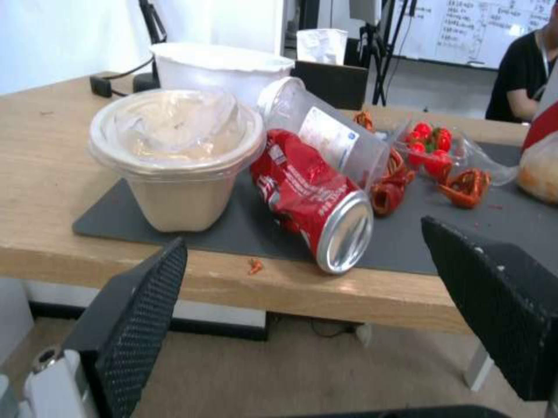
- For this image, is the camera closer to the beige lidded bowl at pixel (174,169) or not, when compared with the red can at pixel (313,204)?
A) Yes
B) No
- A
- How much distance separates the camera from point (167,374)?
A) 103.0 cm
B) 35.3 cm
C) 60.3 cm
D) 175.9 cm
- A
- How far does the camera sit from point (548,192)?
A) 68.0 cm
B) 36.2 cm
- B
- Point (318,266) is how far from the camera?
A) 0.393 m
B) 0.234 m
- B
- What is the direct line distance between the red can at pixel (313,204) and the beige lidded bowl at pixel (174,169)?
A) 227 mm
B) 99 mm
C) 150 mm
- B
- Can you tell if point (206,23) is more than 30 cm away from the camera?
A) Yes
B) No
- A
